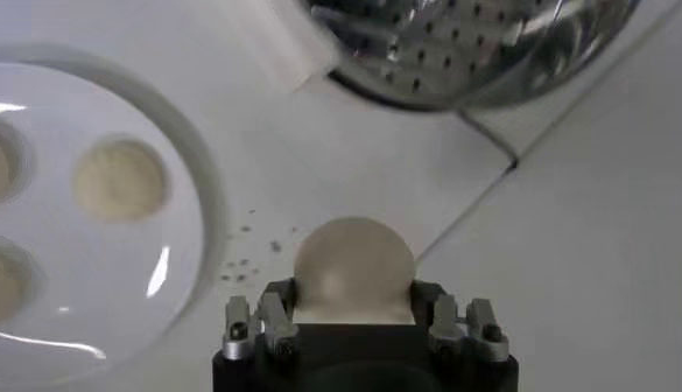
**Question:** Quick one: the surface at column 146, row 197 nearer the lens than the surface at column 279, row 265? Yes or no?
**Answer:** yes

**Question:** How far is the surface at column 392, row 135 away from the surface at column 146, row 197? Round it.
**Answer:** 29 cm

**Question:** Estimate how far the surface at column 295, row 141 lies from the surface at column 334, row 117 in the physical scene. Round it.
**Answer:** 5 cm

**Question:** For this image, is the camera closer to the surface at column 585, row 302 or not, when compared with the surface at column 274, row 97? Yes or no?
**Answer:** no

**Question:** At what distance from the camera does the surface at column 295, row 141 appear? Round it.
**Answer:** 45 cm

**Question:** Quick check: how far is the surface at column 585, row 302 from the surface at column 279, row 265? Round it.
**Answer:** 52 cm

